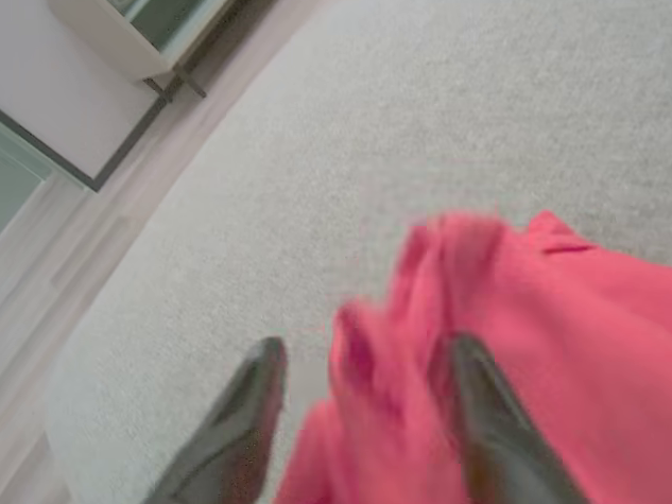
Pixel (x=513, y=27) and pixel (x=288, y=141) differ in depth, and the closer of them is pixel (x=513, y=27).
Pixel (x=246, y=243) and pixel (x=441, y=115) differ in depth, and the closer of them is pixel (x=441, y=115).
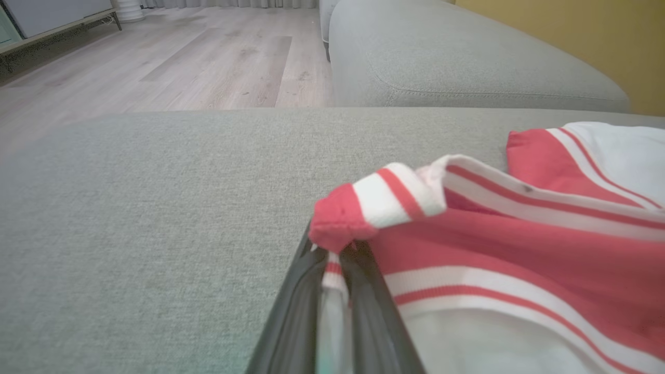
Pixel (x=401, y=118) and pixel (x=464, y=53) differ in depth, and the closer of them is pixel (x=401, y=118).
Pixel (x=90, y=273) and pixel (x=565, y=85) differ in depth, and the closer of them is pixel (x=90, y=273).
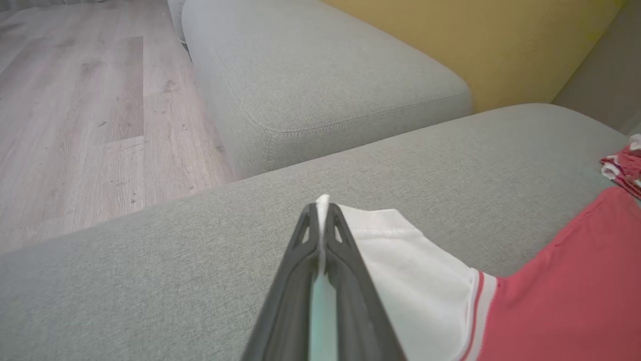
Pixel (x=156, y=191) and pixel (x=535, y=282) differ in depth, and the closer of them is pixel (x=535, y=282).
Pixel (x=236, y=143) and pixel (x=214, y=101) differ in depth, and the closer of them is pixel (x=236, y=143).
